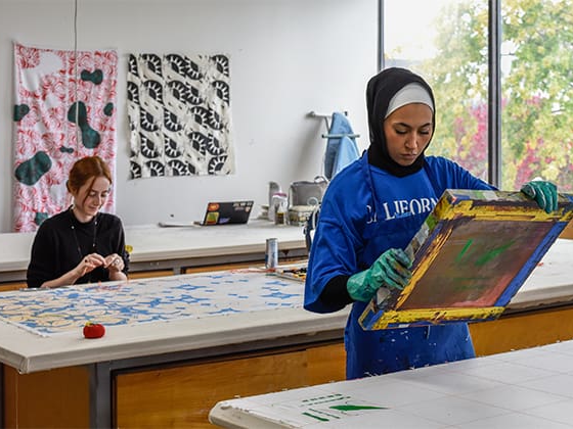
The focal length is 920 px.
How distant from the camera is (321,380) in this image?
9.43 ft

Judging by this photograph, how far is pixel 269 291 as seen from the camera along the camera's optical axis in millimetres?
3164

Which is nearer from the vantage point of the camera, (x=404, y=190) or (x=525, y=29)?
(x=404, y=190)

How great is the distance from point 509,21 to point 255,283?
12.2 ft

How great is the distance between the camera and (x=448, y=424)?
1.61 meters

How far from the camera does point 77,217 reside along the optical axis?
395 cm

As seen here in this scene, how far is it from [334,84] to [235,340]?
196 inches

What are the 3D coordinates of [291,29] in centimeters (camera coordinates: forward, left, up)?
(709, -4, 144)

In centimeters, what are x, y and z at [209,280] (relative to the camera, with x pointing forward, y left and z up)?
(341, 29, -25)

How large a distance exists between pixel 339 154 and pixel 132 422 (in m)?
4.73

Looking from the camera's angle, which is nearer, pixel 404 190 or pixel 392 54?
pixel 404 190

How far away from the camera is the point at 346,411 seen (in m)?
1.70

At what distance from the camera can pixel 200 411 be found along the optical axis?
260 cm

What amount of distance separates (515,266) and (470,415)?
0.51 m

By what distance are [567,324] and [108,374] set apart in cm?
185

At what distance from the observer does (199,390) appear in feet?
8.48

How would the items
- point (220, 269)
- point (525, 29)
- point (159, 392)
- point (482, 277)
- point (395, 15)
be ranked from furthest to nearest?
point (395, 15), point (525, 29), point (220, 269), point (159, 392), point (482, 277)

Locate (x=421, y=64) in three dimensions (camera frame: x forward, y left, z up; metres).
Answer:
(7.18, -1.05, 1.18)

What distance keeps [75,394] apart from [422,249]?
1.18 metres

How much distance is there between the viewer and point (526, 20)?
6256 millimetres

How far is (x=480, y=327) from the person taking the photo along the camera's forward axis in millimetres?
3271

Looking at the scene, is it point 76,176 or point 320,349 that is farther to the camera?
point 76,176

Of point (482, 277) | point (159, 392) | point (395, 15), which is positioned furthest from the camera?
point (395, 15)
